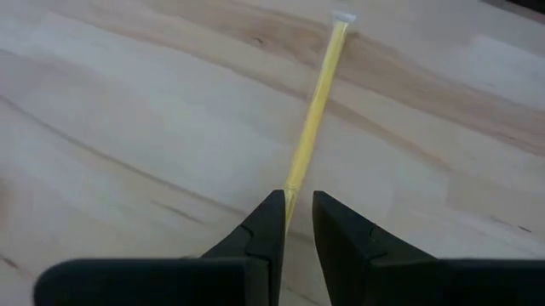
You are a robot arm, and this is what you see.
In the tool frame, what's the up-or-down component of the offset to the thin yellow stick from the tool axis? Tell me briefly. Moving 1.2 cm up aligns it.
How far in front of the tool tip does the thin yellow stick sit along the gripper's axis, ignoring sideways offset? Tell me briefly. 2.7 cm in the pointing direction.
